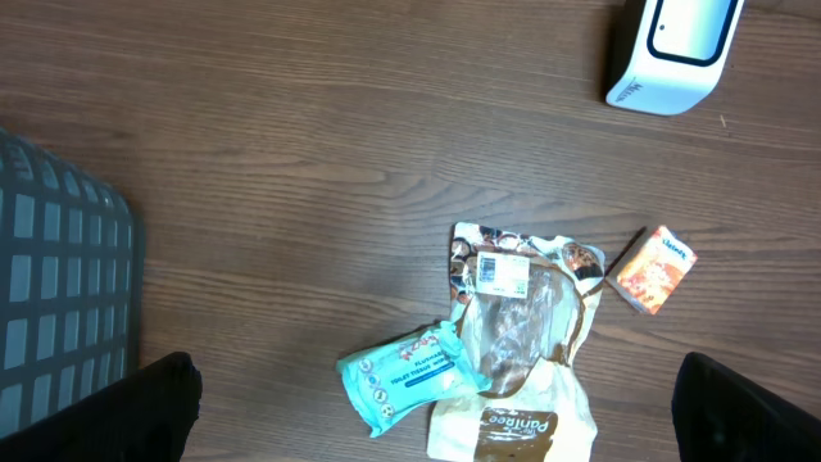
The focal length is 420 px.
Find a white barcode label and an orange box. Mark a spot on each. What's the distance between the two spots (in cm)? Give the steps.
White barcode label: pixel (503, 270), depth ≈ 40.7 cm
Orange box: pixel (657, 262), depth ≈ 40.3 cm
Difference in the image plane ≈ 15.0 cm
Depth difference = 40.7 − 40.3 = 0.4 cm
Distance = √(difference in the image plane² + depth difference²) = √(15.0² + 0.4²) = 15.0 cm
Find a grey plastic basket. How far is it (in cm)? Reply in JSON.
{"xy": [72, 235], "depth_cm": 28.5}
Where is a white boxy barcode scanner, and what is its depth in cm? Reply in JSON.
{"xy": [674, 32], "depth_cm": 38.0}
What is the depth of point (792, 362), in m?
0.434
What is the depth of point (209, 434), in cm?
38.7
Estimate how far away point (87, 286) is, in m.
0.304
